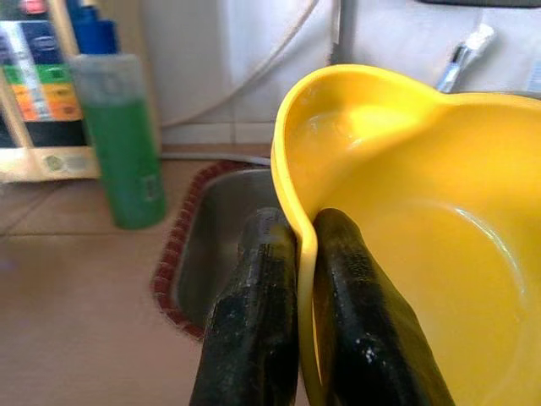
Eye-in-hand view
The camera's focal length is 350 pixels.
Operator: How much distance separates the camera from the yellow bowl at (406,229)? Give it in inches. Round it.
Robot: 5 in
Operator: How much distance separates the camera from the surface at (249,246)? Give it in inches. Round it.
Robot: 3 in
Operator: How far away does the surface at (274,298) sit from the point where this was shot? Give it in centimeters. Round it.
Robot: 6 cm
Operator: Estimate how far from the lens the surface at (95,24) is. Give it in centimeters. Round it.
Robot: 28 cm
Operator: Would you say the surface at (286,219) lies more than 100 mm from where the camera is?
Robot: No
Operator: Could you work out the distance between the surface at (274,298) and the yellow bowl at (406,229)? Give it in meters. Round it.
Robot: 0.09 m
